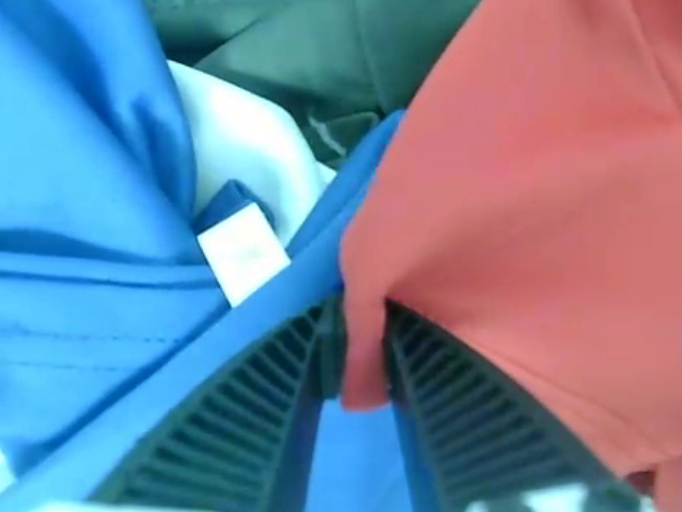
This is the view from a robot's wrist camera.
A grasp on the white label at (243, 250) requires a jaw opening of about 14 mm.
